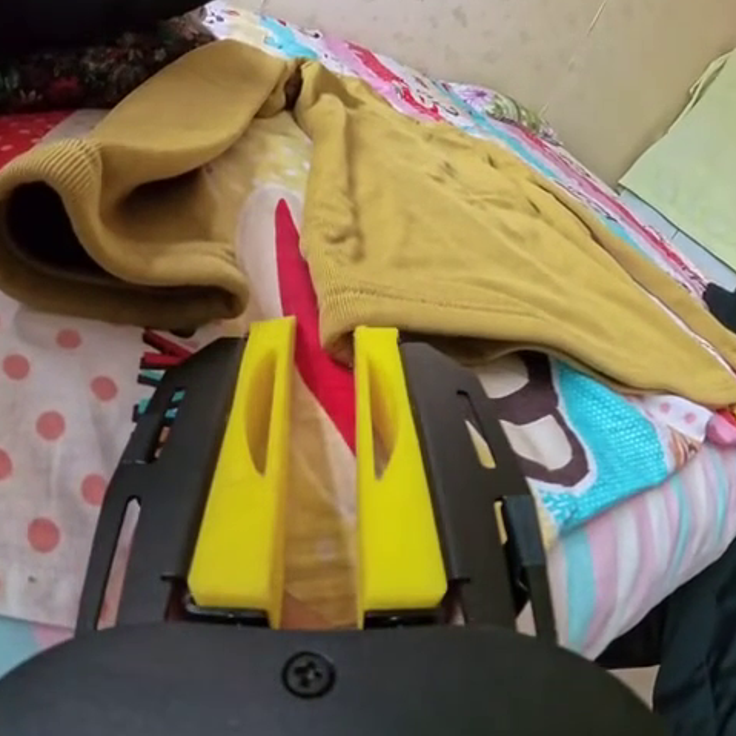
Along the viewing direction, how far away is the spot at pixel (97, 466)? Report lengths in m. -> 0.100 m
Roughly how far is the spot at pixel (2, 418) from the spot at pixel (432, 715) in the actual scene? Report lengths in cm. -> 11.9 cm
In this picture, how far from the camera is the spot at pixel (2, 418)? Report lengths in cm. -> 9.0 cm
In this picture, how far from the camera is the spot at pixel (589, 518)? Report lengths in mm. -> 172 mm
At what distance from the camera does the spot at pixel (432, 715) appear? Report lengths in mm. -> 44 mm
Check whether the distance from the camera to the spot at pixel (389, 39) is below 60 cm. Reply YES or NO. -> NO
